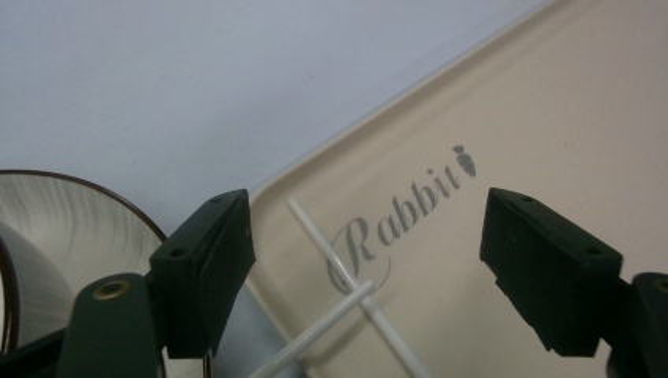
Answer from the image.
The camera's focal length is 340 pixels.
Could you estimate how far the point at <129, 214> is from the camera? 13.2 cm
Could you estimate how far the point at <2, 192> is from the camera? 14.0 cm
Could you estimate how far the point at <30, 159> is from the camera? 17.7 cm
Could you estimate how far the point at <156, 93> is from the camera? 20.2 cm
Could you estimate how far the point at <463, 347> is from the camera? 14.1 cm
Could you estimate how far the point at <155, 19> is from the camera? 23.2 cm
